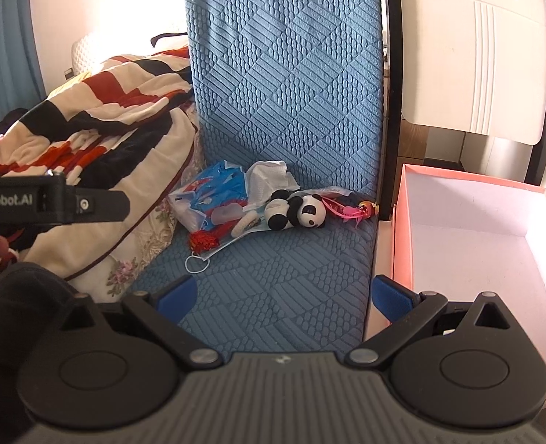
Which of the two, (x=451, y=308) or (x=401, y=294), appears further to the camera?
(x=401, y=294)

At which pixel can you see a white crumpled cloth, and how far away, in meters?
(268, 182), 0.532 meters

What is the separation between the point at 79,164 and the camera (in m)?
0.392

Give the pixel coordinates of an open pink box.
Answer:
(401, 220)

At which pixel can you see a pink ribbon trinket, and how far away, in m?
(350, 209), 0.450 m

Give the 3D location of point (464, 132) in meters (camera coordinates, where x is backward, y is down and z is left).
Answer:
(-1.051, -0.435, -0.943)

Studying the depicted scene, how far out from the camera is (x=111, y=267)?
368 millimetres

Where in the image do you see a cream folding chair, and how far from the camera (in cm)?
(475, 58), 27.8 cm

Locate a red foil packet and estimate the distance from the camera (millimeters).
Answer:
(203, 240), 449 millimeters

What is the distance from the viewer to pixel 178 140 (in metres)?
0.492

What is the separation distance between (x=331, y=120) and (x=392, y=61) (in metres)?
0.145

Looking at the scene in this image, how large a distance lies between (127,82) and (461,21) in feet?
2.629

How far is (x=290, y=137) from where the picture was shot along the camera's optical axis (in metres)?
0.477

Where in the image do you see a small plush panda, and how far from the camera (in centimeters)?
(297, 213), 45.5 centimeters

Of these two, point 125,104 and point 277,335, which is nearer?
point 277,335

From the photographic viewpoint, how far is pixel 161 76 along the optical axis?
63.8 cm

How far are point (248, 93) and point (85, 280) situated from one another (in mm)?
410

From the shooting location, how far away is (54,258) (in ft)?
0.898

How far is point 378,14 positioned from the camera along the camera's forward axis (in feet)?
0.961

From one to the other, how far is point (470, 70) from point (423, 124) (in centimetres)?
13.0

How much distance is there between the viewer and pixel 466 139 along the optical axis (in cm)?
104.0

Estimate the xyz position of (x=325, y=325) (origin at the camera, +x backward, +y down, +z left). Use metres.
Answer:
(-0.326, 0.133, -0.065)

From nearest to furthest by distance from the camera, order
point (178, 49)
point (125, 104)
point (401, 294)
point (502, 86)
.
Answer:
point (401, 294), point (502, 86), point (125, 104), point (178, 49)
